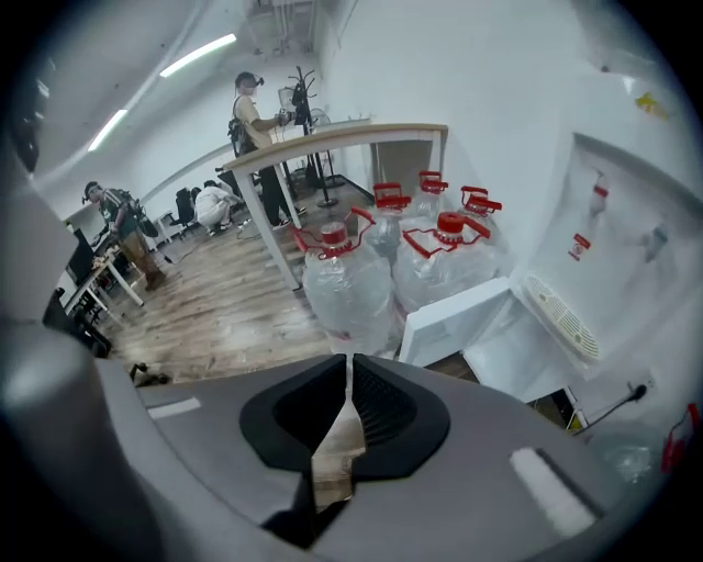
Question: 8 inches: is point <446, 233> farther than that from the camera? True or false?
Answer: true

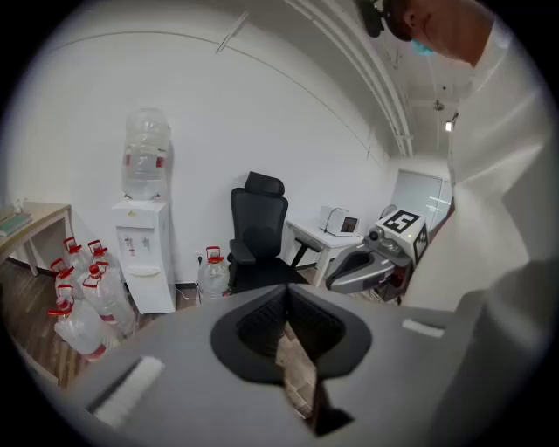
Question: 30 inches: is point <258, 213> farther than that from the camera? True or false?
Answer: true

